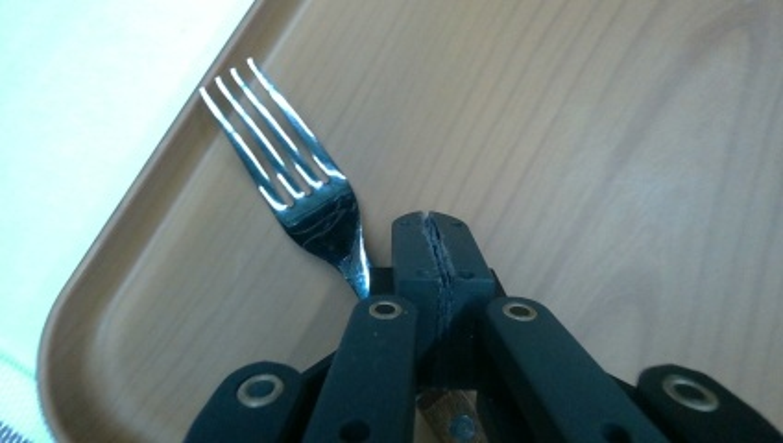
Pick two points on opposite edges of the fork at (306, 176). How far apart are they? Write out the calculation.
Actual size ≈ 2.4 cm
Edge pixels: (268, 202), (331, 160)
Size in the image = √((331 − 268)² + (202 − 160)²) = 76 px
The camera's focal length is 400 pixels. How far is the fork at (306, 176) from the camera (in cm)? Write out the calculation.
Depth = focal length × actual size ÷ size in the image = 400 × 2.4 ÷ 76 = 12.6 cm
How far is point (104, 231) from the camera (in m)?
0.118
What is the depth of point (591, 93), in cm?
12.8
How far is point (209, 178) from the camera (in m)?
0.129
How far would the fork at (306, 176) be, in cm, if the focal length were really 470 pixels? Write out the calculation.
Depth = focal length × actual size ÷ size in the image = 470 × 2.4 ÷ 76 = 14.8 cm
